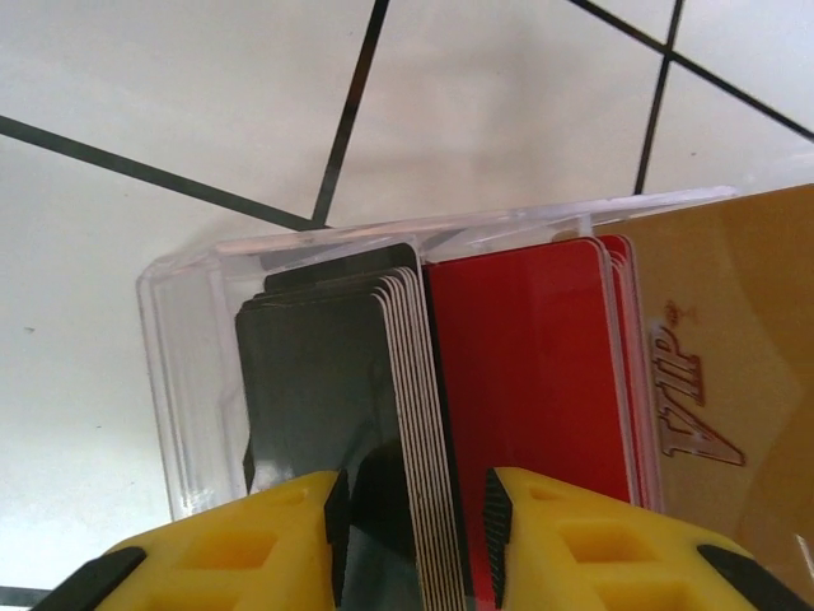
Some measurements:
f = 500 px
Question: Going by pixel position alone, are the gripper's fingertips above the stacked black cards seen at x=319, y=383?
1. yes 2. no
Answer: 2. no

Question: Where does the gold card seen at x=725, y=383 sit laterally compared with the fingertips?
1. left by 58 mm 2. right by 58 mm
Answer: 2. right by 58 mm

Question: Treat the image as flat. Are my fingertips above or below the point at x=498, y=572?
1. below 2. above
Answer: 2. above

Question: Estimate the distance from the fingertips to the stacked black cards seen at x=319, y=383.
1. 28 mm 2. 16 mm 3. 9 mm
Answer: 1. 28 mm

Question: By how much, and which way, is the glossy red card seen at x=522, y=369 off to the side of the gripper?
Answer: right by 19 mm

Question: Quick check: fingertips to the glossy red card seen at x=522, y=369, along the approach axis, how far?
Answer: 11 mm

